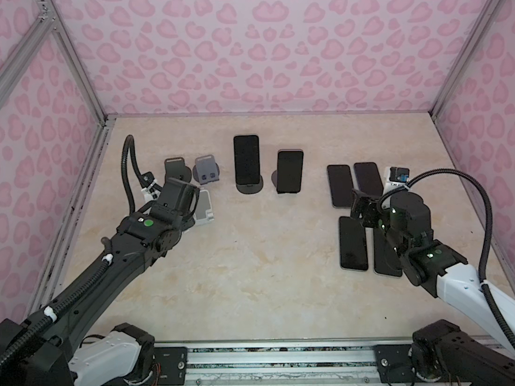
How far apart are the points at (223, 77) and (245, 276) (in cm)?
61.7
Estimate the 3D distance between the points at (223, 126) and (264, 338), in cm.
66.2
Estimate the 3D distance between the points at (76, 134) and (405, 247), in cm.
99.4
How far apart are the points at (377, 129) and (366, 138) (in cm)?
5.4
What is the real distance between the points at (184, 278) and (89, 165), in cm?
52.0
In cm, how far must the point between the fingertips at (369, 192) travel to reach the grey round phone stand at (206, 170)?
45.8
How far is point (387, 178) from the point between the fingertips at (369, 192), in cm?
11.2
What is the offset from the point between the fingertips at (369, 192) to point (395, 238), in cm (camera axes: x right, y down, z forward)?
-1.1, 6.6, -17.6
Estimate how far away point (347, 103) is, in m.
1.246
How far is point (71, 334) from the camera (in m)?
0.426
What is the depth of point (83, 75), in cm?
110.0
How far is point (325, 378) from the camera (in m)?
0.739
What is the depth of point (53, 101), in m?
0.992
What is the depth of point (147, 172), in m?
0.749
